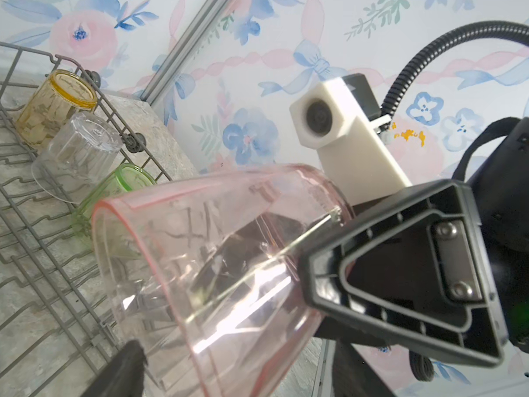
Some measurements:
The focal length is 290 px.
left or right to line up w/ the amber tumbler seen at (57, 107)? Left
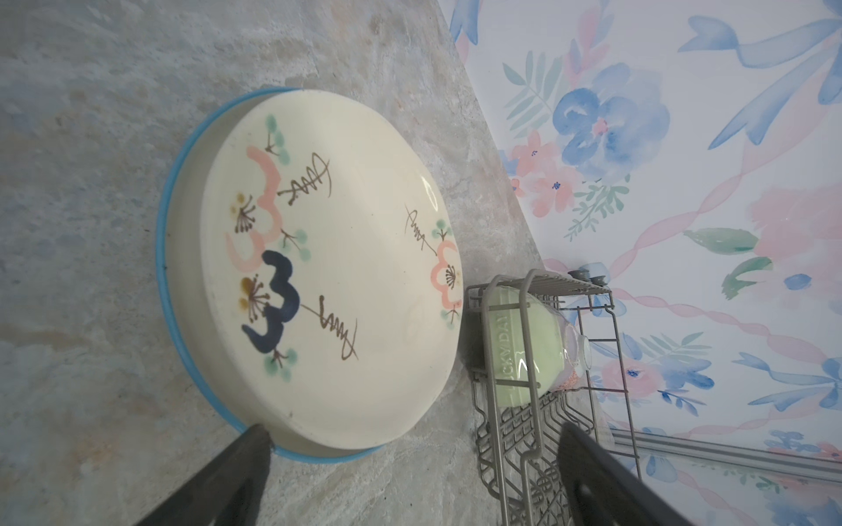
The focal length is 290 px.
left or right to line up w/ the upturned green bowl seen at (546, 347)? Right
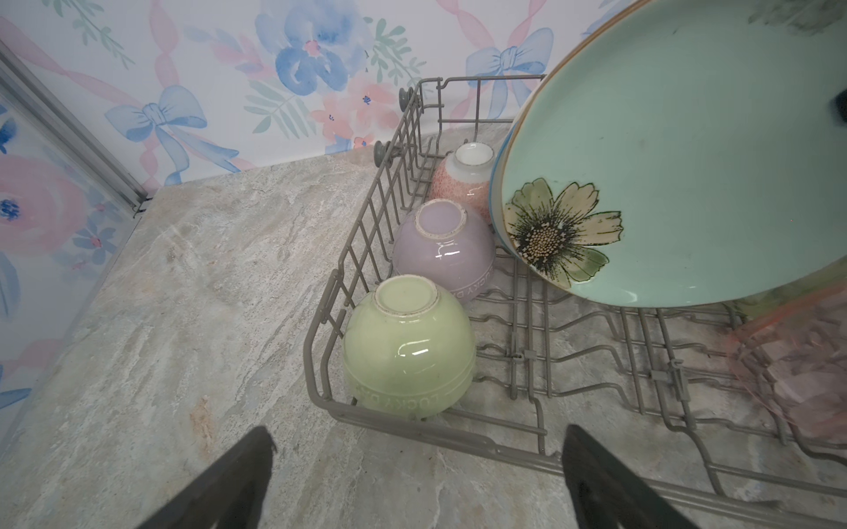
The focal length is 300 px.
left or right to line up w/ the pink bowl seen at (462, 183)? Right
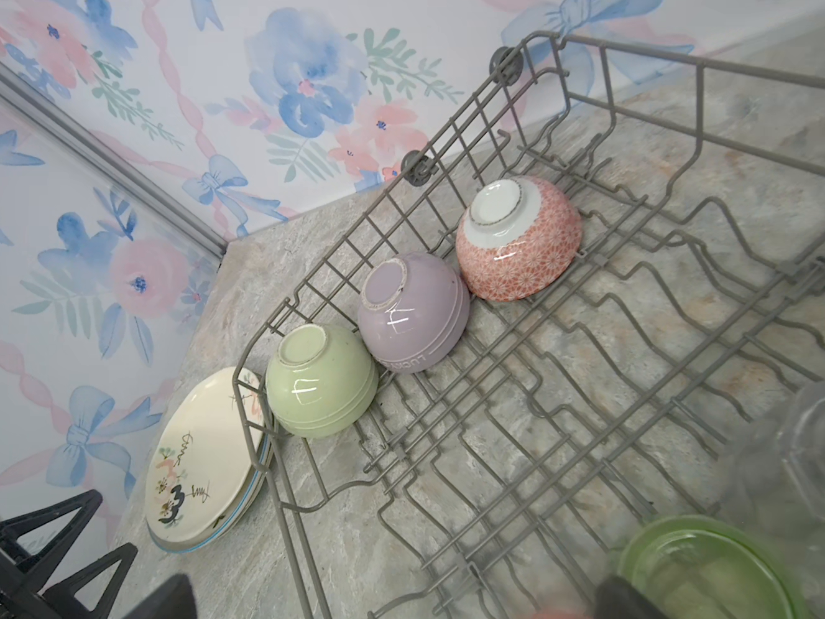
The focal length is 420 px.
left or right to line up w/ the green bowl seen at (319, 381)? Left
